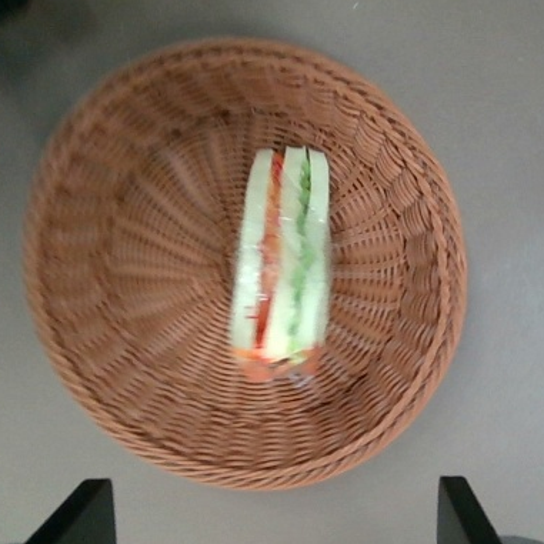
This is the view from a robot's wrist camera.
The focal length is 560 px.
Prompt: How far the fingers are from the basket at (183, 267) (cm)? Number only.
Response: 27

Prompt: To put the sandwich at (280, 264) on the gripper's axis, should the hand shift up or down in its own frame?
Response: up

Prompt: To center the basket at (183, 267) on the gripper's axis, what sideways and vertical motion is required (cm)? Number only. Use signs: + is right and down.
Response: [-11, -4]

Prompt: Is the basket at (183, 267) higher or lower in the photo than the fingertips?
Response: higher

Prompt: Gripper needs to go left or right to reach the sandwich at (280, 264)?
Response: left

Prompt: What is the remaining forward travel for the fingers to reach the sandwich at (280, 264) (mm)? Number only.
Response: 148

